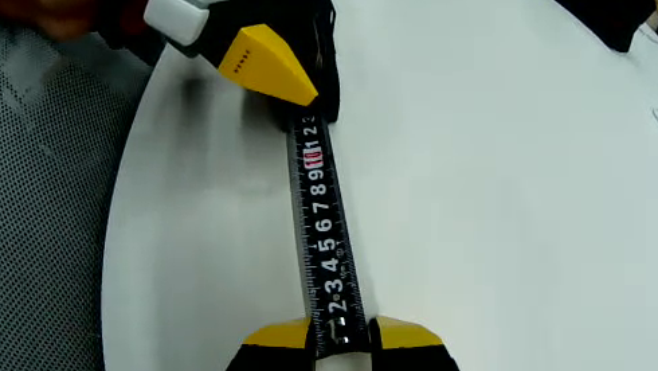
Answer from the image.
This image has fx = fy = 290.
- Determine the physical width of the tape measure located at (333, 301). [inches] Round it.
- ~1 in
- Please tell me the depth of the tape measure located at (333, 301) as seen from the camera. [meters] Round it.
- ~0.12 m
